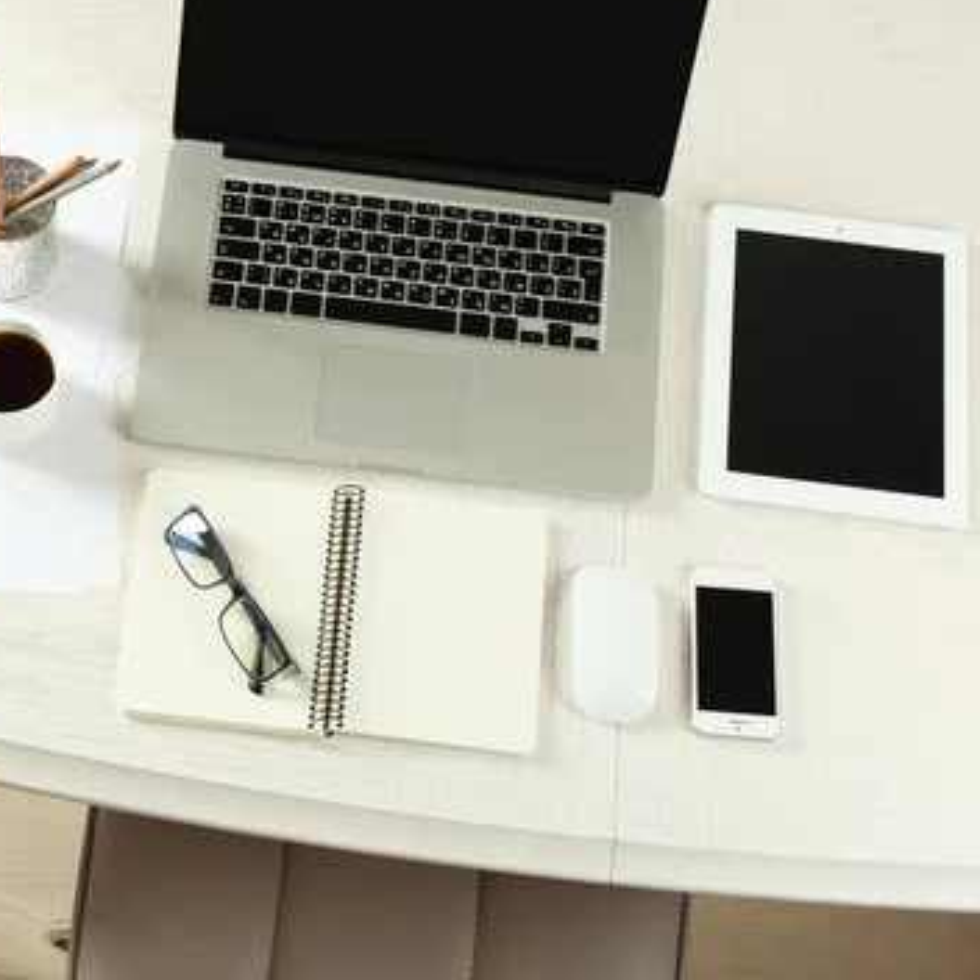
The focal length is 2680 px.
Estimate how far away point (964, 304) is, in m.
1.993
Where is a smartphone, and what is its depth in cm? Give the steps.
Position in the image: (733, 655)
Edges: (728, 572), (739, 736)
Span in pixels = √((739 - 728)² + (736 - 572)²) = 164 px
Actual span ≈ 11.6 cm
Distance from the camera = focal length · actual span / span in pixels = 2680 · 11.6 / 164 = 189.6 cm
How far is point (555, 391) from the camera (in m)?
1.955
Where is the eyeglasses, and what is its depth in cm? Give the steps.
Position in the image: (240, 605)
Edges: (179, 516), (274, 677)
Span in pixels = √((274 - 179)² + (677 - 516)²) = 187 px
Actual span ≈ 13.1 cm
Distance from the camera = focal length · actual span / span in pixels = 2680 · 13.1 / 187 = 187.7 cm
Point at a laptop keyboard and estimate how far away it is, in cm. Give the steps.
Position in the image: (410, 265)
Edges: (215, 240), (602, 288)
Span in pixels = √((602 - 215)² + (288 - 240)²) = 390 px
Actual span ≈ 28.8 cm
Distance from the camera = focal length · actual span / span in pixels = 2680 · 28.8 / 390 = 197.9 cm
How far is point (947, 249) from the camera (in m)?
2.006
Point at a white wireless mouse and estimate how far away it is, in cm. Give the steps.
Position in the image: (613, 644)
Edges: (611, 566), (616, 722)
Span in pixels = √((616 - 611)² + (722 - 566)²) = 156 px
Actual span ≈ 10.9 cm
Distance from the camera = focal length · actual span / span in pixels = 2680 · 10.9 / 156 = 187.3 cm
